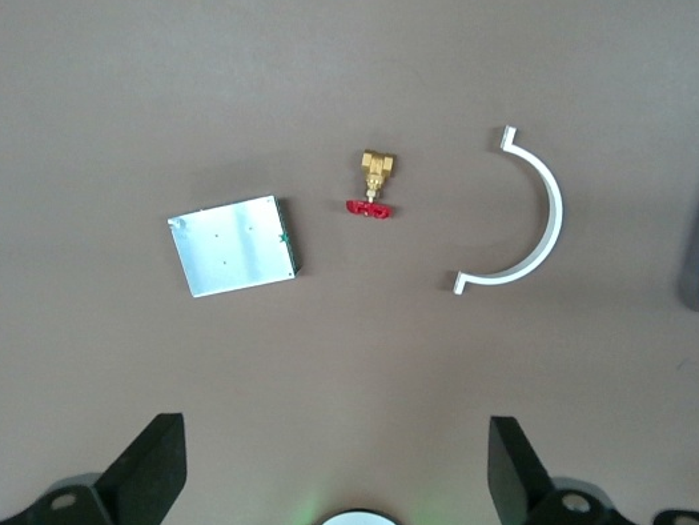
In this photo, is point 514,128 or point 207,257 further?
point 207,257

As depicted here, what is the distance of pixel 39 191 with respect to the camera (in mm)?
648

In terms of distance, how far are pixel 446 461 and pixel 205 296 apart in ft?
1.267

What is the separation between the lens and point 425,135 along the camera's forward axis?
0.581 m

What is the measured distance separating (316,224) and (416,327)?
178mm

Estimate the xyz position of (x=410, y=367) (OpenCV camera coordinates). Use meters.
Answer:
(0.079, 0.133, 0.661)

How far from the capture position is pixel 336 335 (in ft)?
2.164

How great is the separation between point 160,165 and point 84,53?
15.0cm

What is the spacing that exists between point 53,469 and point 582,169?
820 millimetres

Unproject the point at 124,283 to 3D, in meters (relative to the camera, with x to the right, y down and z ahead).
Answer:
(-0.287, 0.026, 0.670)

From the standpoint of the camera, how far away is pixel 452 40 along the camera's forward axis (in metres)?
0.550

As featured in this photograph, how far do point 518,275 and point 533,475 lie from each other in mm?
497

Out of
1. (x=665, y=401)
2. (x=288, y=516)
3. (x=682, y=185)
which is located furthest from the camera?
(x=288, y=516)

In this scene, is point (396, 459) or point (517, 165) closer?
point (517, 165)

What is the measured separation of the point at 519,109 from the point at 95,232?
533 millimetres

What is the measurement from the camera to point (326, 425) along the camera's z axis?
2.284ft

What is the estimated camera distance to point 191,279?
24.36 inches

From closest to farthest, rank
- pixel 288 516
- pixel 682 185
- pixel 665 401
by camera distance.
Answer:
1. pixel 682 185
2. pixel 665 401
3. pixel 288 516

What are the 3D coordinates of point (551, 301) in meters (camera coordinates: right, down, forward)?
(0.246, 0.048, 0.618)

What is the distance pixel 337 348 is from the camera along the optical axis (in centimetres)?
66.4

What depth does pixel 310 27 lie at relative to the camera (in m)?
0.562

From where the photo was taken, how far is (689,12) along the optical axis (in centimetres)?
51.7
